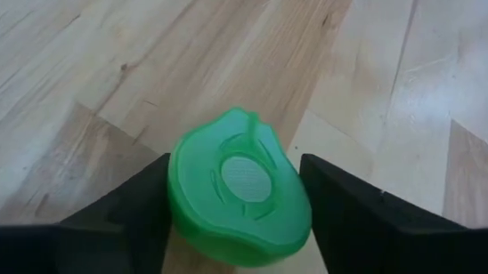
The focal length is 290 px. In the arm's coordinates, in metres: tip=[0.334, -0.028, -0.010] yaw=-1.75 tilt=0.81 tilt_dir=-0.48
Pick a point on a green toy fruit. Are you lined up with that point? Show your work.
Green toy fruit: at (236, 189)
Where the gripper would land if it went straight down: (243, 166)
Gap right in the picture ≈ -0.011 m
Gap up in the picture ≈ -0.013 m
Picture right, in the arm's axes = (cos(yaw), sin(yaw)) = (cos(-1.75), sin(-1.75)) = (-0.178, -0.984)
Picture up, in the arm's axes = (-sin(yaw), cos(yaw)) = (0.984, -0.178)
Move = gap right × picture right + gap up × picture up = -0.011 × (-0.178, -0.984) + (-0.013) × (0.984, -0.178) = (-0.011, 0.013) m
Goal = tip + move = (0.334, -0.028) + (-0.011, 0.013) = (0.323, -0.015) m
Distance to move = √((-0.011)² + 0.013²) = 0.017 m
Lined up (within 0.02 m)? 0.017 < 0.02, so yes
